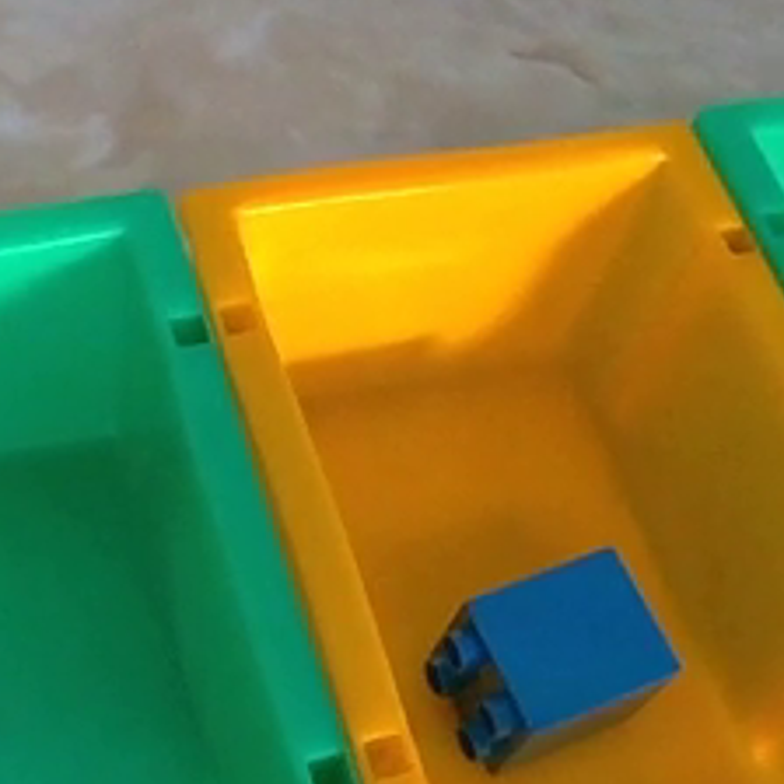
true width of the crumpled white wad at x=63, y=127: Crumpled white wad not visible.
